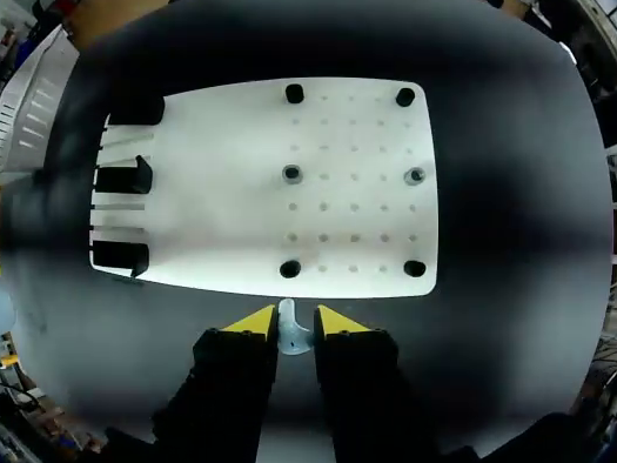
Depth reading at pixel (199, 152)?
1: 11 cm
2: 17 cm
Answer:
2
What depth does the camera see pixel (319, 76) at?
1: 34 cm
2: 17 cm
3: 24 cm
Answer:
2
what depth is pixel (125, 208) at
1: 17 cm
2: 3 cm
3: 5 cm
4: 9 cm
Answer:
1
